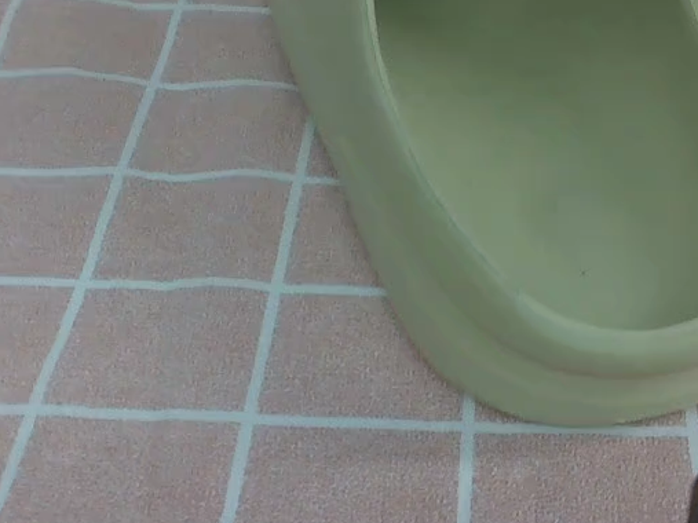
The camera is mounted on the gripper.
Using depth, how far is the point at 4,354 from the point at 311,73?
106 millimeters

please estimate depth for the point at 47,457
272 millimeters

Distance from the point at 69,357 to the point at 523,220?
111 millimeters

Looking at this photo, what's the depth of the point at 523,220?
290 millimeters

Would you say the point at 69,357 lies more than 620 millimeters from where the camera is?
No

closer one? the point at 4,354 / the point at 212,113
The point at 4,354

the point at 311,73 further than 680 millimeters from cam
No

